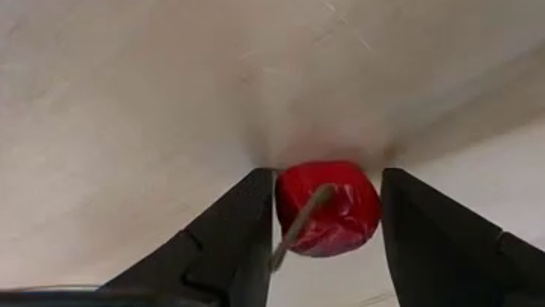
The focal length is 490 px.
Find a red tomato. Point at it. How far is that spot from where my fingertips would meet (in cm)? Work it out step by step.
Where the fingertips would meet: at (335, 194), depth ≈ 11.0 cm
Red tomato: at (338, 230), depth ≈ 10.2 cm
Ahead = object depth − fingertip depth = 10.2 − 11.0 = -0.8 cm
Right of the fingertips ≈ 0.0 cm
Down from the fingertips ≈ 0.6 cm
Straight-line distance = √(ahead² + right² + down²) = √((-0.8)² + 0.0² + 0.6²) = 1.0 cm
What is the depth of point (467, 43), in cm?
8.6
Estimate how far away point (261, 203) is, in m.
0.09
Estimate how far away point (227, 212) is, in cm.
8.1
